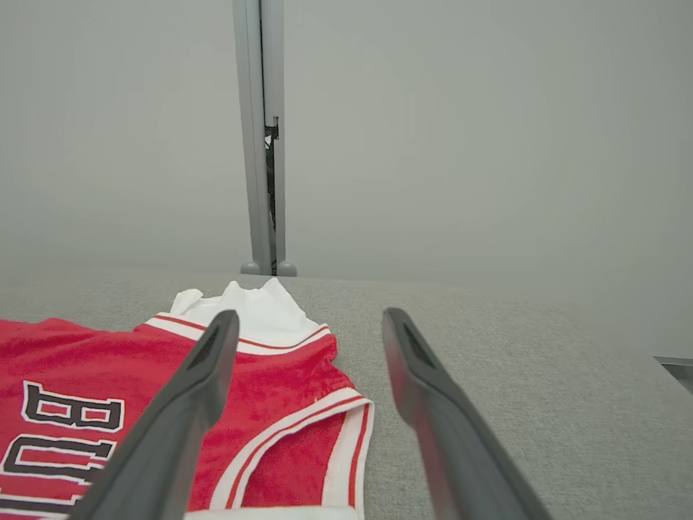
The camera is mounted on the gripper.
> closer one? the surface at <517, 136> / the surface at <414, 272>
surface at <517, 136>
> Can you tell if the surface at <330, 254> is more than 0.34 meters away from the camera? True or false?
True.
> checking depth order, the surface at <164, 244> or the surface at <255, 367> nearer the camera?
surface at <255, 367>
